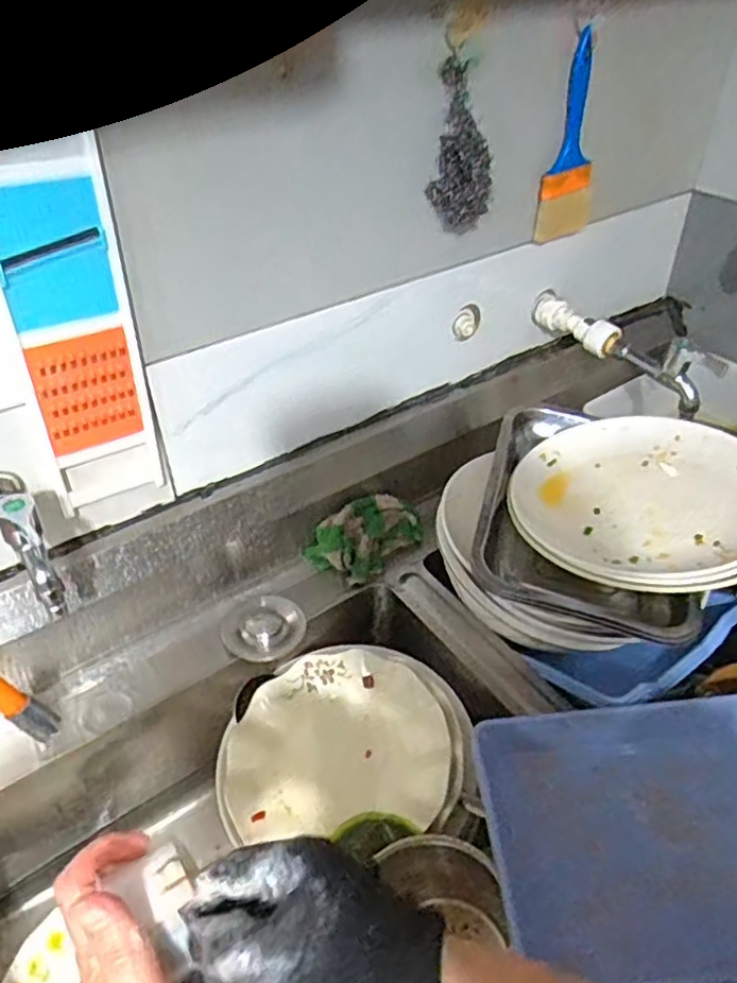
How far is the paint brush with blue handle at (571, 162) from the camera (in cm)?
75.5
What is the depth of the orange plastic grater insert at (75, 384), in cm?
57.1
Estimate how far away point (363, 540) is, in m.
0.777
